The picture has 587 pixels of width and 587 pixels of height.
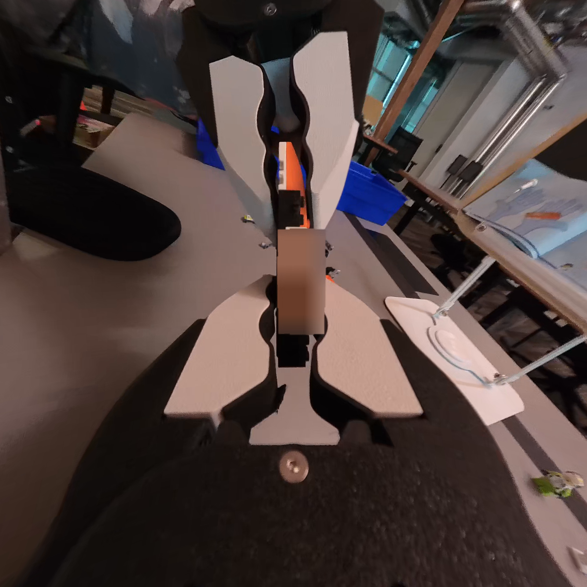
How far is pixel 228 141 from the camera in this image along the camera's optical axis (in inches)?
4.64

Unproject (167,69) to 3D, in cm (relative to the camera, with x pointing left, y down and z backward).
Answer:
(10.6, -18.8, -20.7)

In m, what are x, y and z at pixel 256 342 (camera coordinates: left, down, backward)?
(0.012, 0.017, -0.084)

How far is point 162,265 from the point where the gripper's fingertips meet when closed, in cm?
21.0

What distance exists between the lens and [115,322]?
8.54 inches

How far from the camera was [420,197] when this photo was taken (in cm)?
207.1

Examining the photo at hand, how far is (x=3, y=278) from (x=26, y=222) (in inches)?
2.97

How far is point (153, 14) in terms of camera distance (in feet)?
0.61

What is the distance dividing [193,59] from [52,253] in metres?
0.23

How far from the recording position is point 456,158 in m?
4.57

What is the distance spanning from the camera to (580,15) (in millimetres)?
2653

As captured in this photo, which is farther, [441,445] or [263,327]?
[263,327]

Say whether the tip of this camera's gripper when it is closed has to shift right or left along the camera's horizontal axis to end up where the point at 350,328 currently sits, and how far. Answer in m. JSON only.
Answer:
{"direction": "right", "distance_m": 0.021}

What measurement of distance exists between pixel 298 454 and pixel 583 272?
40.6cm

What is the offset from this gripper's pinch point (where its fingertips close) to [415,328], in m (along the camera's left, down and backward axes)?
(-0.206, 0.067, -0.270)

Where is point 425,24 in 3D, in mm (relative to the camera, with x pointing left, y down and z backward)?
(-2223, -4531, -4150)

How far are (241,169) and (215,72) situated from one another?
50 mm

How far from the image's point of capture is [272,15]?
11.3cm

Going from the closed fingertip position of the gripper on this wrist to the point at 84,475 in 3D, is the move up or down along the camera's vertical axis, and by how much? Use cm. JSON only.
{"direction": "down", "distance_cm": 4.6}

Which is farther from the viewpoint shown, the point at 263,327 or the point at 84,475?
the point at 263,327

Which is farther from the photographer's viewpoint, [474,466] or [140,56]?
[140,56]

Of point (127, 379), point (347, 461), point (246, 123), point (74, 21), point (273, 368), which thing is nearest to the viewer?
point (347, 461)

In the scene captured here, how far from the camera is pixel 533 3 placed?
300.2 centimetres

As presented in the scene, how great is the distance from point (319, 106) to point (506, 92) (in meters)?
5.95

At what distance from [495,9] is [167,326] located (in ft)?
16.59

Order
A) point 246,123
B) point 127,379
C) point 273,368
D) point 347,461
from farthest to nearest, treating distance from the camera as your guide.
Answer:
1. point 127,379
2. point 246,123
3. point 273,368
4. point 347,461

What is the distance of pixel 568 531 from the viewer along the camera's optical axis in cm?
25.6
